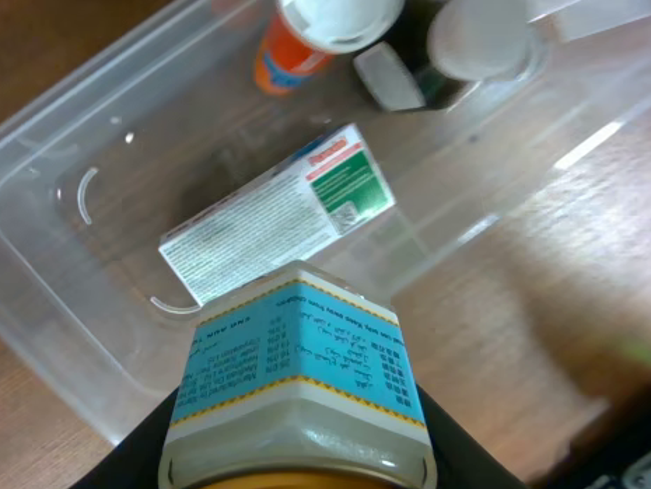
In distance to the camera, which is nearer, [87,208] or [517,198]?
[87,208]

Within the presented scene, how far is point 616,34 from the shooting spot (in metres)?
0.297

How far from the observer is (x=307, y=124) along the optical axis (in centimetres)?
26.6

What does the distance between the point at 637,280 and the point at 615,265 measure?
24mm

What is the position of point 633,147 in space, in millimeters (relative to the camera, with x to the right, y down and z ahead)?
(209, -66, 317)

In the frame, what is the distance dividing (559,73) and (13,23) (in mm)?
317

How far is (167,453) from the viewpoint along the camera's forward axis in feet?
0.217

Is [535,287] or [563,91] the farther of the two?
[535,287]

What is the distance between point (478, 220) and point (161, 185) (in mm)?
200

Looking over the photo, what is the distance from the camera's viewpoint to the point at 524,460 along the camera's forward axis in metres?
0.350

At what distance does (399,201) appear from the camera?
28.8 centimetres

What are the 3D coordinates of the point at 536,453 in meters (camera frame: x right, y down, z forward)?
(0.160, 0.159, 0.351)

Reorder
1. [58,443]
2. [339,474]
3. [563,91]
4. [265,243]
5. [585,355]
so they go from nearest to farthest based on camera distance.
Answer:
1. [339,474]
2. [265,243]
3. [58,443]
4. [563,91]
5. [585,355]

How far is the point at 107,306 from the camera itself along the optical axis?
0.262 meters

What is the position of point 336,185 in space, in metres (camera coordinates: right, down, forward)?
(0.006, -0.031, 0.244)

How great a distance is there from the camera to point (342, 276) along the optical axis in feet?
0.949

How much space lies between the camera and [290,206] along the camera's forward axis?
0.788 feet

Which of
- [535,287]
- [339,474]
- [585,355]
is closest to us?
[339,474]

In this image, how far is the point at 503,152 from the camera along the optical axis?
29.7 cm

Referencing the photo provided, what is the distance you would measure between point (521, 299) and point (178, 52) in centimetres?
27.0

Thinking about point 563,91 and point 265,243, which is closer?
point 265,243

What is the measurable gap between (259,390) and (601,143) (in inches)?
12.79
